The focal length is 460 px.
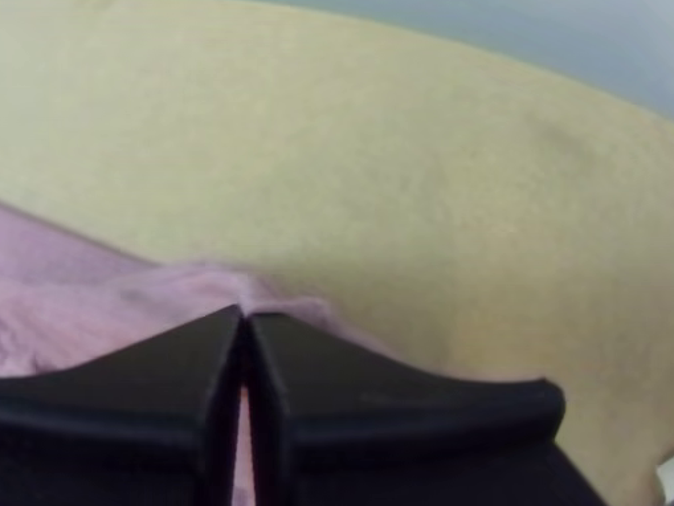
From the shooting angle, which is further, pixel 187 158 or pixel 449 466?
pixel 187 158

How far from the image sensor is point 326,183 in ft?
0.621

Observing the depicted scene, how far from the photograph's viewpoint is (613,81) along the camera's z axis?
0.258 m

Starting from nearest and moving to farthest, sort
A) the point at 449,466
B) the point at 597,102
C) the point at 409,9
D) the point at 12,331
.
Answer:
the point at 449,466 < the point at 12,331 < the point at 597,102 < the point at 409,9

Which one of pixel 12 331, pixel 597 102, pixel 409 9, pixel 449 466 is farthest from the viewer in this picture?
pixel 409 9

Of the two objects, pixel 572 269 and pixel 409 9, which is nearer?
pixel 572 269

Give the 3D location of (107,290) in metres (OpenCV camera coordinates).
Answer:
(-0.094, 0.018, 0.171)

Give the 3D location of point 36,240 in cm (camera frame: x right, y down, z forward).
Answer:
(-14.5, -0.3, 18.7)

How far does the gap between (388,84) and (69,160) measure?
6.60 inches

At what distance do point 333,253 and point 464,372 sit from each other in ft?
0.228

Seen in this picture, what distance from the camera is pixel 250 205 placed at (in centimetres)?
18.9

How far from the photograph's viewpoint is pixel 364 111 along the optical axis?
0.652 feet

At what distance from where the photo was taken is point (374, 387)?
53mm

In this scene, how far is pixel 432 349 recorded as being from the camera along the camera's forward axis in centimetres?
16.7

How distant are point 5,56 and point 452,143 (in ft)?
0.996

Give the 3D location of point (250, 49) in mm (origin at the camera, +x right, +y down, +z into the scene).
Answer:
(-42, -105, 216)

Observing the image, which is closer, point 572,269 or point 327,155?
point 572,269

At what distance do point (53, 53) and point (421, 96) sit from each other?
23.2cm

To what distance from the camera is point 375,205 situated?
18.5 centimetres

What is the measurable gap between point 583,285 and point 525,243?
3.2 centimetres

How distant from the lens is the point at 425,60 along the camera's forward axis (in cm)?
20.5

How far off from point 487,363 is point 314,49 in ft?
0.544

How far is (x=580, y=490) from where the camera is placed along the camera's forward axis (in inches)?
1.50
